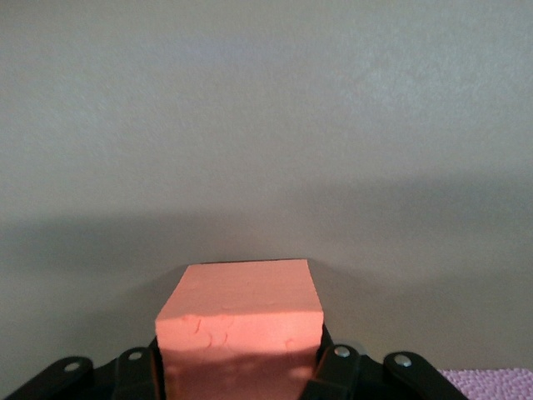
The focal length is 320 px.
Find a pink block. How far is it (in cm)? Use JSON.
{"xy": [239, 324], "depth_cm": 11.5}
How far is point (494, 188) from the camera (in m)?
0.169
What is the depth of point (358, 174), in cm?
17.0
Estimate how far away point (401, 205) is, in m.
0.172
